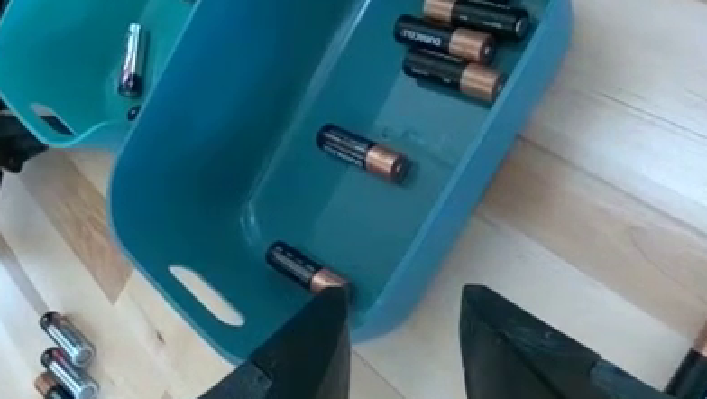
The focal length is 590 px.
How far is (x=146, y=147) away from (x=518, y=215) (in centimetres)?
16.9

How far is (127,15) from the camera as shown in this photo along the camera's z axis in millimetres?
407

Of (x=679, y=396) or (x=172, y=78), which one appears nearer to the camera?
(x=679, y=396)

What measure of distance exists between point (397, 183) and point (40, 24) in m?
0.27

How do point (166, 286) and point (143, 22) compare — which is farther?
point (143, 22)

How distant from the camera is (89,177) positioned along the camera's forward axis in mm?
417

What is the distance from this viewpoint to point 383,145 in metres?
0.28

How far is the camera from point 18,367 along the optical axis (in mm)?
413

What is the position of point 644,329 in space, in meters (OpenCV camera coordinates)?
(0.105, 0.047, 0.211)

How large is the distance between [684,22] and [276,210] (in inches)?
7.90

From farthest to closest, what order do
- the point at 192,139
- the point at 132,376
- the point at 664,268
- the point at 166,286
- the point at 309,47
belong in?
the point at 132,376
the point at 309,47
the point at 192,139
the point at 166,286
the point at 664,268

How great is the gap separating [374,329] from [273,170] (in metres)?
0.12

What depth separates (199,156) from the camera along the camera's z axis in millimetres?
289

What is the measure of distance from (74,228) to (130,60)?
12.5 cm

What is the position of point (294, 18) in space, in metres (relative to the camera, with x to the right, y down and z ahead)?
(-0.029, -0.089, 0.293)

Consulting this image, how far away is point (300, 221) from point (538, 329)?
0.22 m

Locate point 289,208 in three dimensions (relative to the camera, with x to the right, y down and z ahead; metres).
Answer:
(-0.033, 0.005, 0.305)

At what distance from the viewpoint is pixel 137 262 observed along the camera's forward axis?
24.6 centimetres

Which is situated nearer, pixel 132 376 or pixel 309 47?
pixel 309 47

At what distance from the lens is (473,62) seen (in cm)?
25.8

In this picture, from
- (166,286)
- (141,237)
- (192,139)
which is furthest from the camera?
(192,139)

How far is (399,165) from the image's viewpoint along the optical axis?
266 mm

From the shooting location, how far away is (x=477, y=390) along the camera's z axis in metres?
0.09
